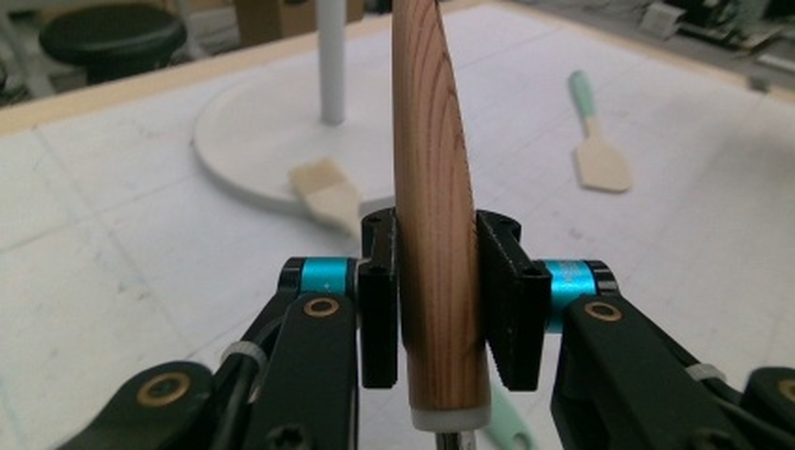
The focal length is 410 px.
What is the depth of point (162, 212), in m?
0.253
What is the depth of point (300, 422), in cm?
4.6
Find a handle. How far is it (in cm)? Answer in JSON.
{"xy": [432, 188], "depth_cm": 8.3}
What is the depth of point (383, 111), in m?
0.339
